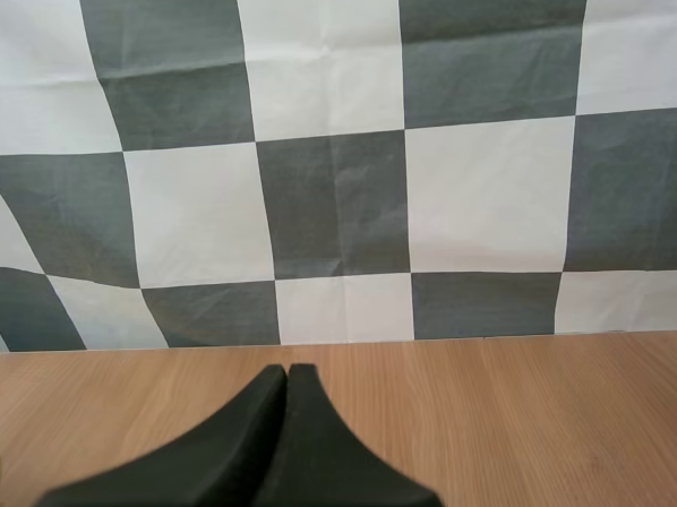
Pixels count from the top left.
<question>Identify the one closer to the camera: the spot at (x=105, y=327) or the spot at (x=151, y=74).</question>
<answer>The spot at (x=151, y=74).</answer>
<question>Tell me how far into the scene the spot at (x=344, y=318) sits, measured from the camera. (Unit: mm)</question>
<answer>Approximately 512 millimetres.</answer>
<question>Which sits in front relative to the camera, the spot at (x=530, y=120) or the spot at (x=6, y=392)?</question>
<answer>The spot at (x=530, y=120).</answer>
